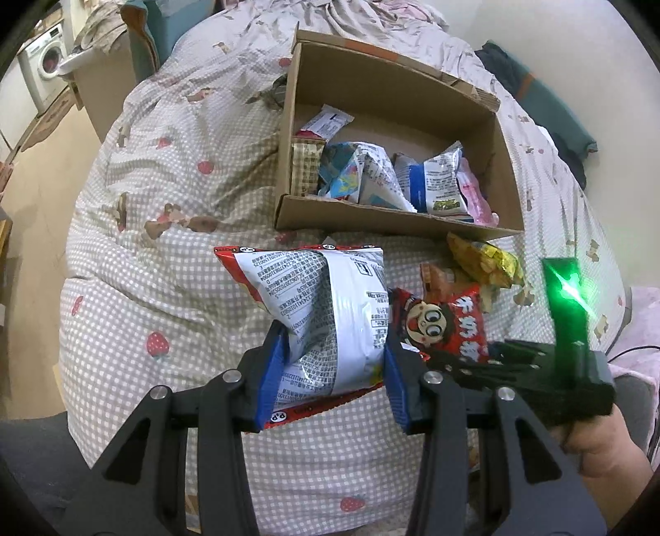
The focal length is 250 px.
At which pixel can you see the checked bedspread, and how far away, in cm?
(165,256), 19.2 cm

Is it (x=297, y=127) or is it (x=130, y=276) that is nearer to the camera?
(x=130, y=276)

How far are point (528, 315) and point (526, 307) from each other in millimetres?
13

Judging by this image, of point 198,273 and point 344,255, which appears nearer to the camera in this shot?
point 344,255

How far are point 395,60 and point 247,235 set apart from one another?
15.70 inches

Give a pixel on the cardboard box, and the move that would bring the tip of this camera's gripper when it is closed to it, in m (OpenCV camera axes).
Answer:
[392, 221], offset (0.052, -0.072, 0.080)

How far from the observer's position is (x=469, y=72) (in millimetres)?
650

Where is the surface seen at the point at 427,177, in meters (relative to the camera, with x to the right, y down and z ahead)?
(0.103, -0.093, 0.248)

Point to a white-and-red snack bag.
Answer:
[326,305]

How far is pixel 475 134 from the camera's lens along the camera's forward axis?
0.30 metres

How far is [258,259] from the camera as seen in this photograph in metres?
0.11

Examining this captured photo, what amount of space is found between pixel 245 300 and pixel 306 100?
9.90 inches

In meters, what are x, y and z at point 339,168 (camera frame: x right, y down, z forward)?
(0.008, -0.095, 0.238)

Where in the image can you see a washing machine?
(45, 62)

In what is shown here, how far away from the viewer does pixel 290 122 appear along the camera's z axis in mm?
169

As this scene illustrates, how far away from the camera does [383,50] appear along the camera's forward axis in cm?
31.8

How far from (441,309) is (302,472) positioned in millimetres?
182

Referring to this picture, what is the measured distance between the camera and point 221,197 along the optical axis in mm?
245

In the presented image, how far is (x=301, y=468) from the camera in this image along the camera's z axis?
0.506 feet

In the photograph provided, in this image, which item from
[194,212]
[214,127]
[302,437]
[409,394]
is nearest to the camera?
[409,394]

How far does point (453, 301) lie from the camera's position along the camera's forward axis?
0.687 ft
